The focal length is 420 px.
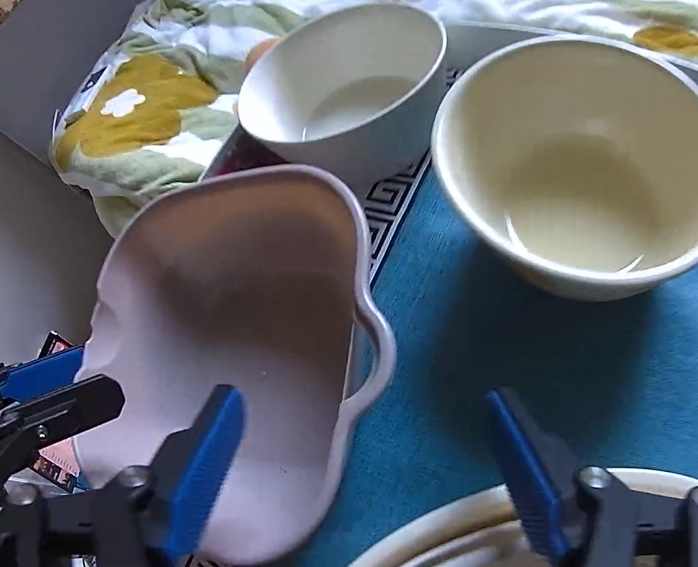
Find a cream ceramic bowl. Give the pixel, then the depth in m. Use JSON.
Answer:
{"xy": [587, 165], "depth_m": 0.159}

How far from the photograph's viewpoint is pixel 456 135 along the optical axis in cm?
14.2

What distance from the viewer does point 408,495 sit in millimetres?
152

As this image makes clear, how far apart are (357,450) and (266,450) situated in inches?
1.61

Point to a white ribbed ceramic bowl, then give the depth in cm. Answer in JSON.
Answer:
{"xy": [344, 87], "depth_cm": 23.2}

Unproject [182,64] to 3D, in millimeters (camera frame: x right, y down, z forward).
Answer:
(-299, -390, 624)

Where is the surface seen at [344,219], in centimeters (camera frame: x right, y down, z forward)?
(-0.2, -2.2, 14.5)

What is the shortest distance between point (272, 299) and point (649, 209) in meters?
0.179

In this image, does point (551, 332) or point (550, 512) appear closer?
point (550, 512)

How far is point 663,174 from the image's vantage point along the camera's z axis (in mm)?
132

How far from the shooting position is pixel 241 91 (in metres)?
0.203

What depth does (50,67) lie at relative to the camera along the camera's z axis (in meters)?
0.612

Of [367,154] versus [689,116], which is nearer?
[689,116]

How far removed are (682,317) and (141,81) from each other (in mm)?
764

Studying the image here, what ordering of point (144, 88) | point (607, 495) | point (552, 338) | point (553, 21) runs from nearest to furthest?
point (607, 495) < point (552, 338) < point (553, 21) < point (144, 88)

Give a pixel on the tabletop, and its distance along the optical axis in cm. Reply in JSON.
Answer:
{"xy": [664, 367], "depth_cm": 12.6}

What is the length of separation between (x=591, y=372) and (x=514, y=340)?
35 millimetres

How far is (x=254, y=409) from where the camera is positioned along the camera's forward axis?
18.5cm

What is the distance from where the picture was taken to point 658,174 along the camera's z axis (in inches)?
5.30

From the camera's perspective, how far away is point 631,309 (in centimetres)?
14.0
